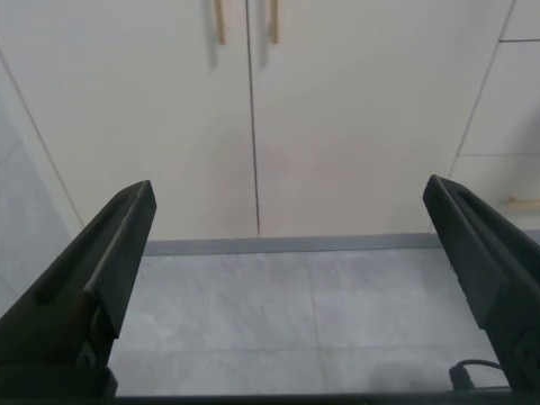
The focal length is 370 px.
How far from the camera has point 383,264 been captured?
98.7 cm

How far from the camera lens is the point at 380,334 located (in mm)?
843

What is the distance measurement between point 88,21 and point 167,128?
0.696 feet

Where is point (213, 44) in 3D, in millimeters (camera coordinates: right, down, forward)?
(-92, -258, 599)

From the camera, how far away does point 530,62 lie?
65.1 centimetres

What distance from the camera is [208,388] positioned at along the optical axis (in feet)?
2.464

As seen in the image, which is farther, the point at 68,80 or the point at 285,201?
the point at 285,201

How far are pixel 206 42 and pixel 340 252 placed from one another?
2.143ft

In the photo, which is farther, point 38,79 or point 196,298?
point 196,298

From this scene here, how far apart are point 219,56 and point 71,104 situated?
0.282m

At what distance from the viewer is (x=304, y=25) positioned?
58.6 cm

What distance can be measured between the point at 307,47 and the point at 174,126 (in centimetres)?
28.0

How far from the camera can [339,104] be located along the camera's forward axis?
2.240ft

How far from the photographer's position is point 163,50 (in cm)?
60.0

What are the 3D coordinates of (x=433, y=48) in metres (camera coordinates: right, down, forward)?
(0.277, -0.259, 0.621)

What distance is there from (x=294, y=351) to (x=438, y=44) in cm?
67.0

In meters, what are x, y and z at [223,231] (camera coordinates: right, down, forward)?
(-0.113, 0.070, 0.893)

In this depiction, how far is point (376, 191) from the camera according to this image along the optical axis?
2.728ft

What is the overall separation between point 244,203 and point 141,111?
11.64 inches

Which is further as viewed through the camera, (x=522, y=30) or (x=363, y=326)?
(x=363, y=326)

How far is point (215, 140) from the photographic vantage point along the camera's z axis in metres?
0.721
